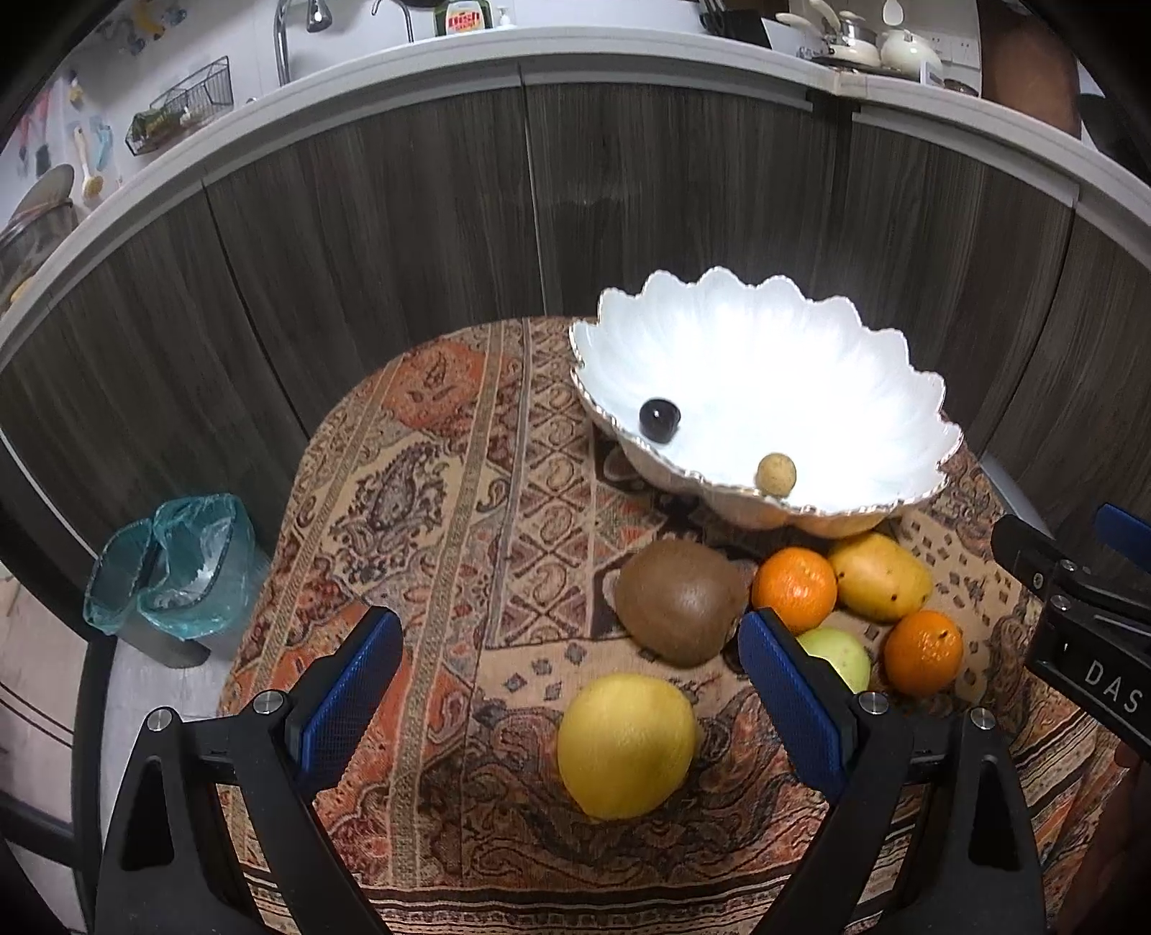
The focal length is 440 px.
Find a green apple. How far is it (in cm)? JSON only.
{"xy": [829, 644], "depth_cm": 16.0}
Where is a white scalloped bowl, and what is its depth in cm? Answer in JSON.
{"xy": [765, 368], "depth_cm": 35.2}
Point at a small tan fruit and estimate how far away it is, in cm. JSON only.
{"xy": [777, 469], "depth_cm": 24.8}
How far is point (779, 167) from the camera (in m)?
0.440
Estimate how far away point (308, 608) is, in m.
0.228
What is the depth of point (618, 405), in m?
0.298
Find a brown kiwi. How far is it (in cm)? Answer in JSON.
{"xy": [681, 595], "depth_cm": 18.2}
